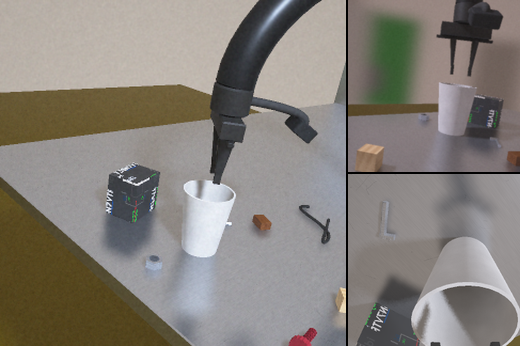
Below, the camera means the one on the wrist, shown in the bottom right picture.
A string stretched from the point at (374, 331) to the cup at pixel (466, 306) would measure 131 mm.
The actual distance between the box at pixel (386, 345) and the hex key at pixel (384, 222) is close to 157 mm.
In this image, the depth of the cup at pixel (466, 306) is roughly 225 mm.
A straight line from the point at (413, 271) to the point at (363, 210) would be 100 mm long.
